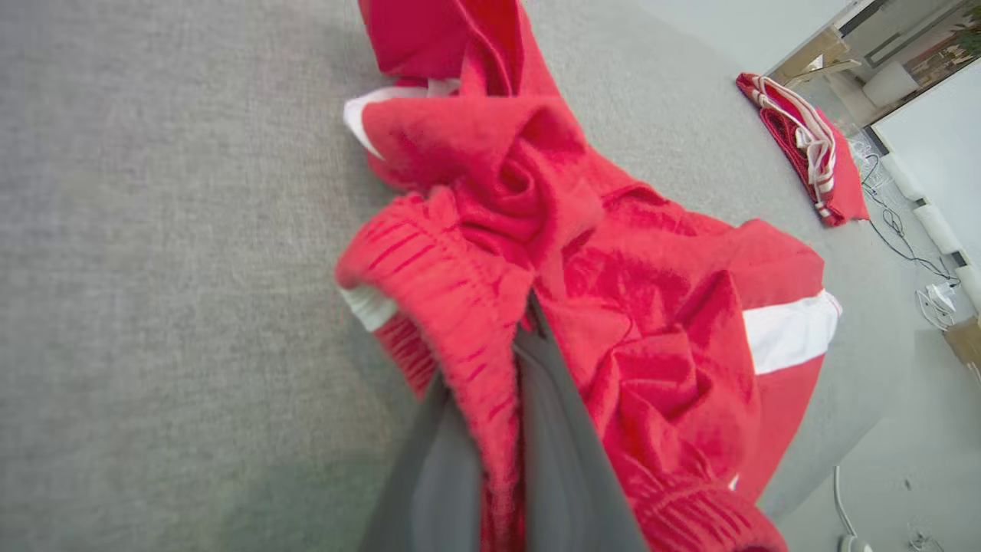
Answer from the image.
Okay, and how long is the cloth at [812, 142]? Approximately 172 mm.
In terms of distance to the camera, which is greater: the garment at [690, 307] or the cloth at [812, 142]? The cloth.
